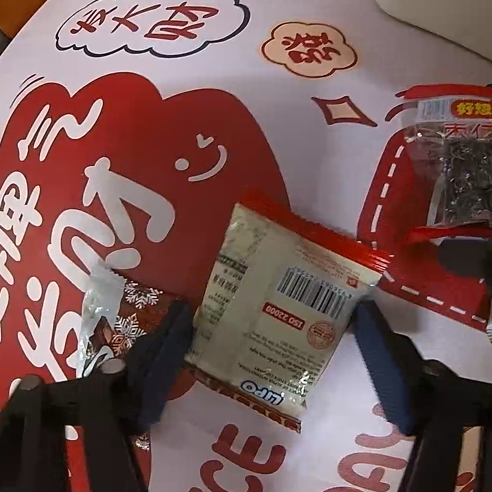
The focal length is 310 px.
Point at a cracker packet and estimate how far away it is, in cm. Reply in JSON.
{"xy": [286, 283], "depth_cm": 12.0}
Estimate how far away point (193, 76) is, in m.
0.16
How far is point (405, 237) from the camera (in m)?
0.12
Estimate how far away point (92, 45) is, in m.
0.19
